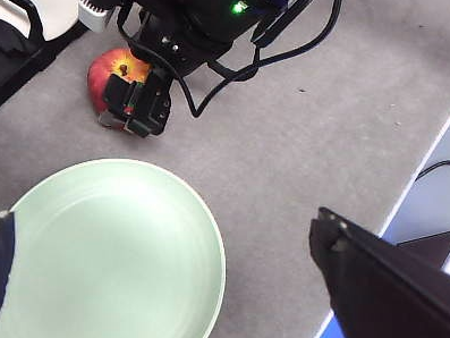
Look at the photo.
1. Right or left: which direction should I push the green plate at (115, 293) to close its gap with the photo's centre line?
Right
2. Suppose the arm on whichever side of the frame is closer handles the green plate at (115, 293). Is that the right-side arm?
No
